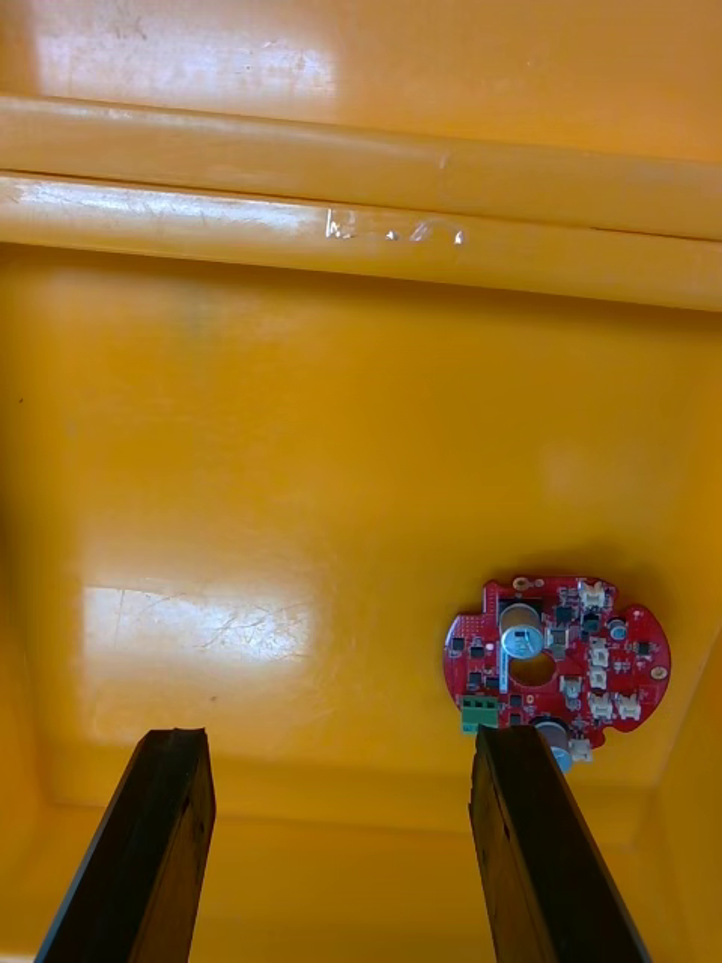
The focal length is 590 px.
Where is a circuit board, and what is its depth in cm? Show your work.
Location: (570, 653)
Endpoints: (449, 633), (664, 690)
Size in pixels = sqrt((664 - 449)^2 + (690 - 633)^2) = 222 px
Physical size: about 9.4 cm
Depth = focal length * physical size / size in pixels = 590 * 9.4 / 222 = 25.0 cm
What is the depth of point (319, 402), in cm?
21.6
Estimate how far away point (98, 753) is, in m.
0.281
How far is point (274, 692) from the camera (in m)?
0.266
